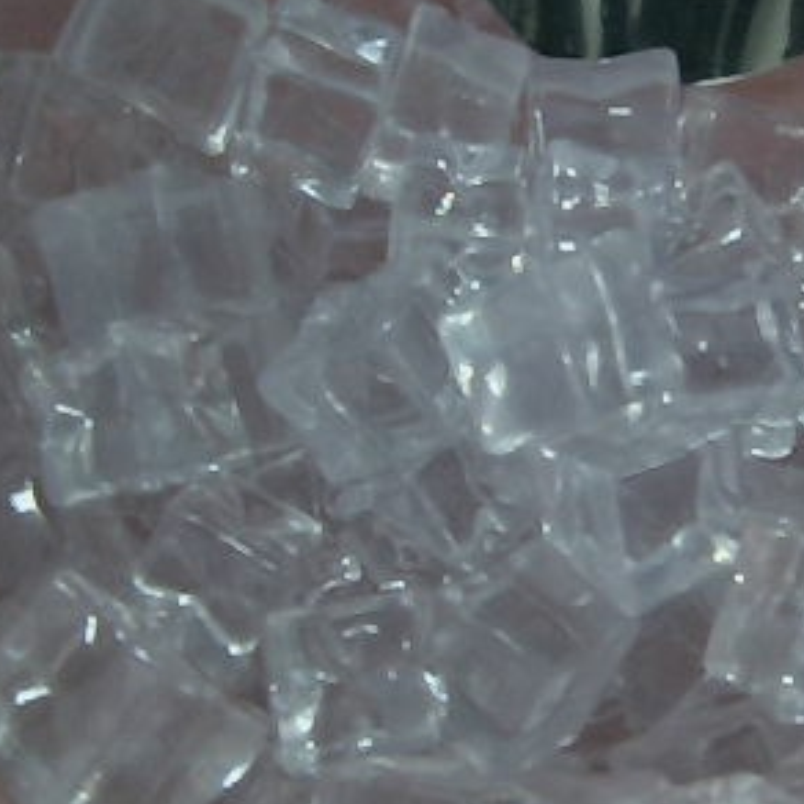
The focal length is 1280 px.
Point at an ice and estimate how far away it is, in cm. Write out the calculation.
Pixel: (158, 28)
Edges: (75, 0), (240, 76)
Size in pixels = sqrt((240 - 75)**2 + (76 - 0)**2) = 182 px
Physical size ~ 2.6 cm
Distance from the camera = focal length * physical size / size in pixels = 1280 * 2.6 / 182 = 18.3 cm
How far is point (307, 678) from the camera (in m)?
0.154
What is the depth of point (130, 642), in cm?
14.6
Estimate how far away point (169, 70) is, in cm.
19.3
